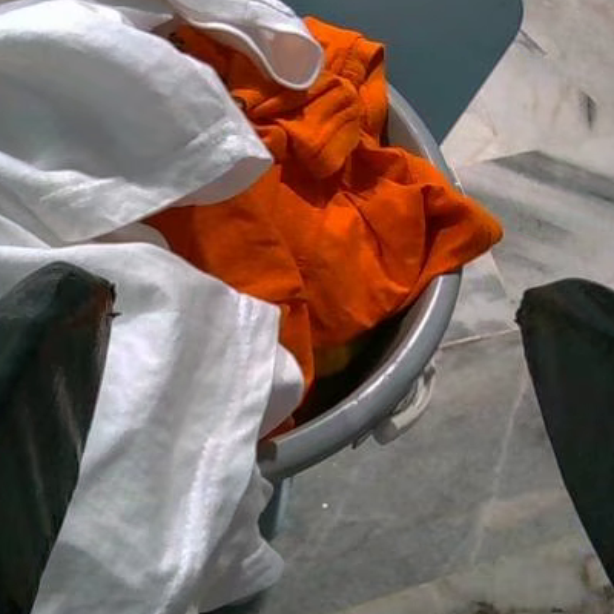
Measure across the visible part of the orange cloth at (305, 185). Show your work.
Actual span ≈ 17.2 cm
Endpoints: (180, 28), (402, 306)
Apparent span = √((402 - 180)² + (306 - 28)²) = 356 px
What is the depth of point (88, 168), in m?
0.21
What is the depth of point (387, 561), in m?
0.77
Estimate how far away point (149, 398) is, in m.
0.20
